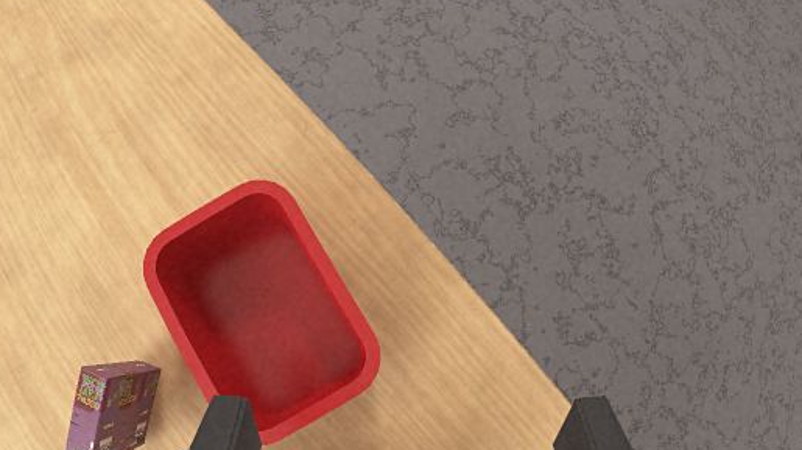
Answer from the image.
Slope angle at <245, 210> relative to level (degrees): 90 degrees
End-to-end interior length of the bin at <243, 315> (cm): 11.9cm
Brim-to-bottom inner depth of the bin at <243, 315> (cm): 5.7cm
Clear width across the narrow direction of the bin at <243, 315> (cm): 8.3cm
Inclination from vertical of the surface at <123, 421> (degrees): 0 degrees
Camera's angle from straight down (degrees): 16 degrees
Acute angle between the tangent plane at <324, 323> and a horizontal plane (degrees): 0 degrees
